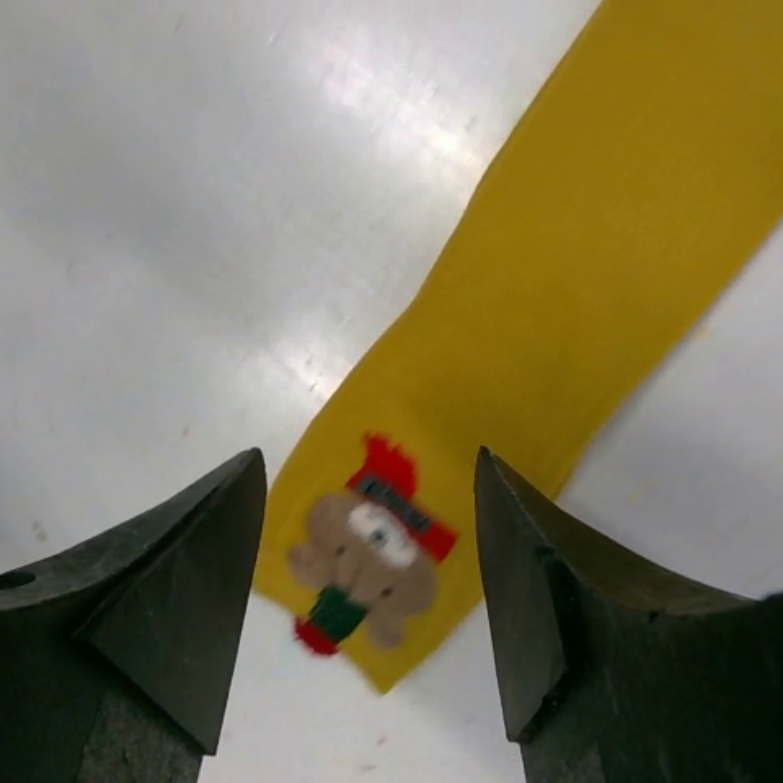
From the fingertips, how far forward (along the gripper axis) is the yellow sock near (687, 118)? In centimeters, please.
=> About 10.6cm along the axis.
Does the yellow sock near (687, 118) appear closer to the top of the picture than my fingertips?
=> Yes.
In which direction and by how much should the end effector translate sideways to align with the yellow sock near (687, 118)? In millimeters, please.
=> Roughly 95mm to the right for the yellow sock near (687, 118).
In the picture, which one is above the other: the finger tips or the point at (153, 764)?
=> The finger tips appear above the point at (153, 764) in the picture.
